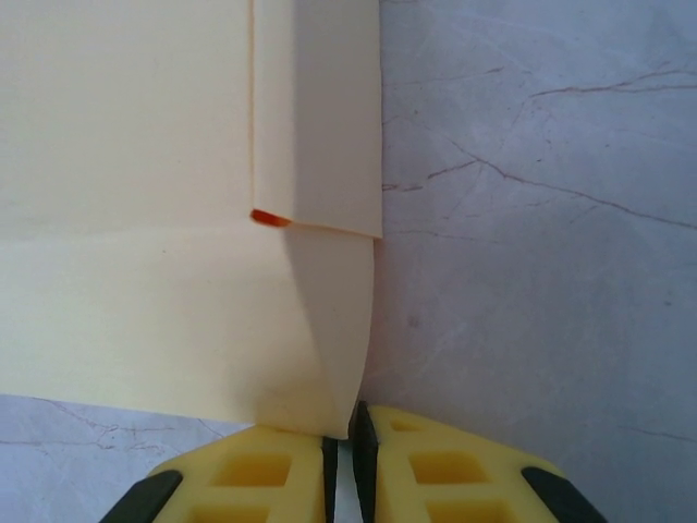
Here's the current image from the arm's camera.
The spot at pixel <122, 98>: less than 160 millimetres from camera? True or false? True
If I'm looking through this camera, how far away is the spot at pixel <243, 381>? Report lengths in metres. 0.08 metres
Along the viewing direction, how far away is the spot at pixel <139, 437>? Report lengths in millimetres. 119 millimetres
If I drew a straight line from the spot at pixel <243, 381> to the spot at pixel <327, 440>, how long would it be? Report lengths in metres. 0.02 metres
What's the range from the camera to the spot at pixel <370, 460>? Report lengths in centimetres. 7 centimetres
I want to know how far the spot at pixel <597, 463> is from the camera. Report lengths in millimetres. 75 millimetres
